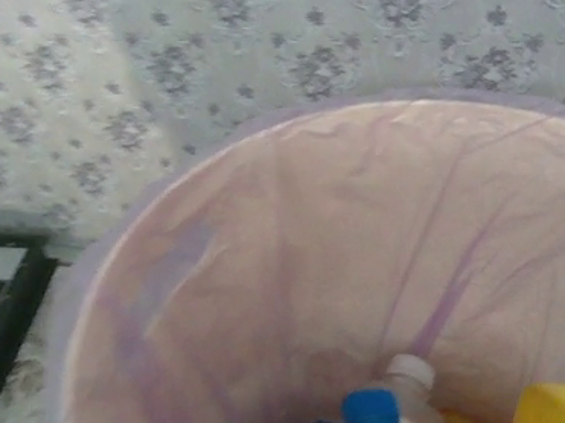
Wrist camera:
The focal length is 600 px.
Would turning the camera left swing it away from or toward the blue cap located at (370,411)?

away from

If the bin located at (506,238) were slid straight up to the top edge of the photo, would it still be in the right half?

yes

After a horizontal flip (left swapped with right), which half of the image would the part of the bin located at (506,238) be in, left or right?

left

Suppose a toy car drives from the blue cap located at (370,411) straight to the photo's left side. Does it have to cross the middle of the photo?

yes

